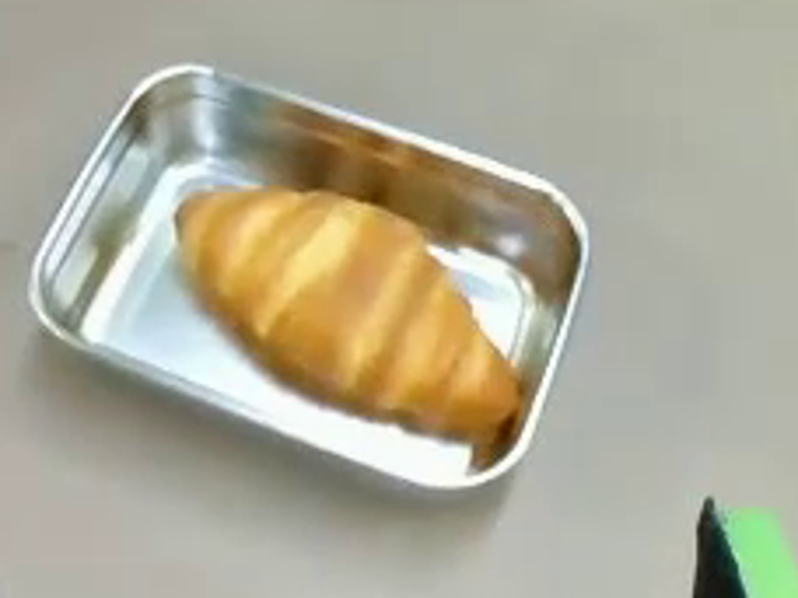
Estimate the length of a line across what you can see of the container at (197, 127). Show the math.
True size ≈ 12.2 cm
Opposite edges: (258, 424), (360, 119)
Size in the image = sqrt((360 - 258)^2 + (424 - 119)^2) = 322 px
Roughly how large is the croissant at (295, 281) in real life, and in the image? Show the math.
True size ≈ 13.6 cm
Opposite edges: (179, 235), (511, 367)
Size in the image = sqrt((511 - 179)^2 + (367 - 235)^2) = 357 px
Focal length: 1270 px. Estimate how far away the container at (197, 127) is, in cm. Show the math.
Depth = focal length * true size / size in the image = 1270 * 12.2 / 322 = 48.1 cm
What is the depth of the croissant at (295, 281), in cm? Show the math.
Depth = focal length * true size / size in the image = 1270 * 13.6 / 357 = 48.4 cm
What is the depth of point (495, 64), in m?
0.57
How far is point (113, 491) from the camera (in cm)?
45.7
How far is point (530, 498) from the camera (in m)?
0.46
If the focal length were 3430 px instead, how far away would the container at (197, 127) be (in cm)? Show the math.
Depth = focal length * true size / size in the image = 3430 * 12.2 / 322 = 130.0 cm
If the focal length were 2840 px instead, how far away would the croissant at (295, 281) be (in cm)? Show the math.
Depth = focal length * true size / size in the image = 2840 * 13.6 / 357 = 108.2 cm
